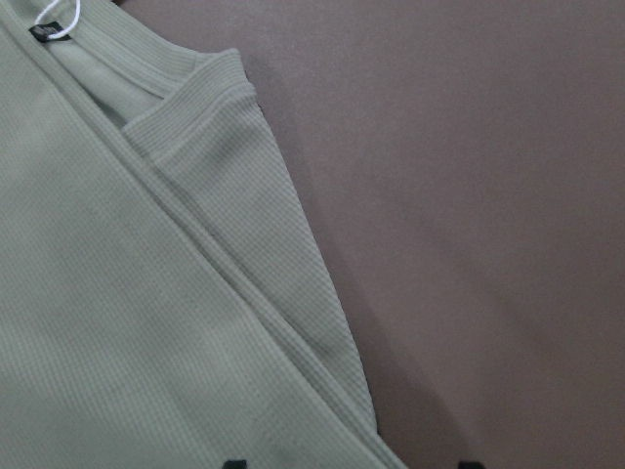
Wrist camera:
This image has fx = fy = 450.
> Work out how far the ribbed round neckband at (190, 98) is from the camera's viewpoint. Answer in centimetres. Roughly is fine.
The camera is 20 centimetres from the ribbed round neckband at (190, 98).
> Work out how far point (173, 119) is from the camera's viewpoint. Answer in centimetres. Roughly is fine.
The camera is 20 centimetres from point (173, 119).
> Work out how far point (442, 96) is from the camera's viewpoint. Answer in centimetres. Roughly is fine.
The camera is 19 centimetres from point (442, 96).
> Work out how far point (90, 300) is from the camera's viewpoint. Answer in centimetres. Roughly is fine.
The camera is 19 centimetres from point (90, 300).
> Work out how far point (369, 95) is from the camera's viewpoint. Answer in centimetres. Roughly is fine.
The camera is 19 centimetres from point (369, 95).
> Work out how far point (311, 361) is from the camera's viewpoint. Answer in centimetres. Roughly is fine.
The camera is 17 centimetres from point (311, 361).
